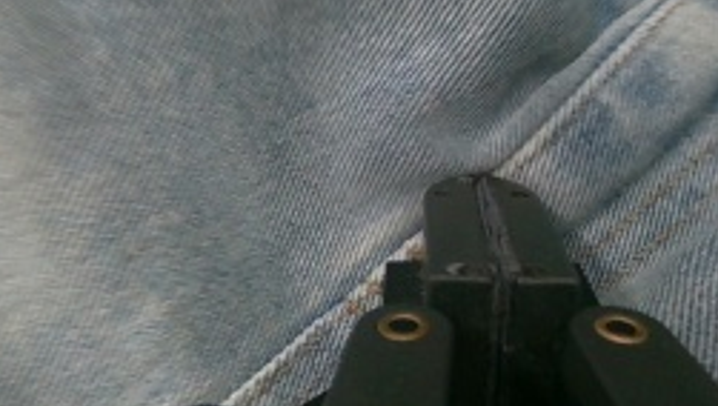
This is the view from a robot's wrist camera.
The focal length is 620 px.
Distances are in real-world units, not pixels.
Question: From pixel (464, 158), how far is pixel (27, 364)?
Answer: Best guess: 9.9cm.

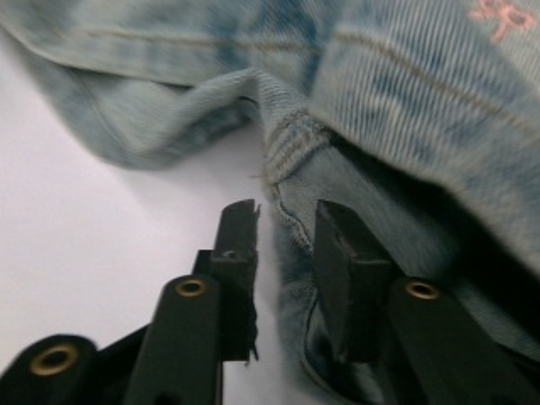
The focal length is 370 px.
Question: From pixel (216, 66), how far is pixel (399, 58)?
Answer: Best guess: 6.1cm.

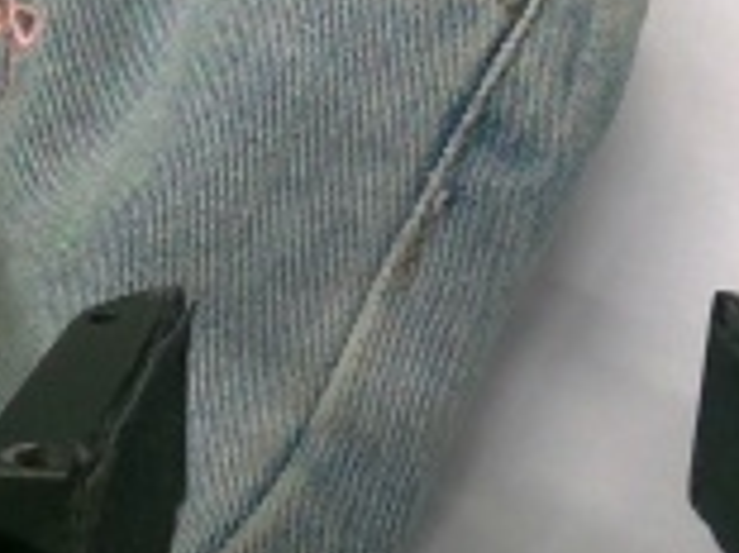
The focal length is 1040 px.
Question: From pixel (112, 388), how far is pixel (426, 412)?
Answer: Best guess: 6.8cm.

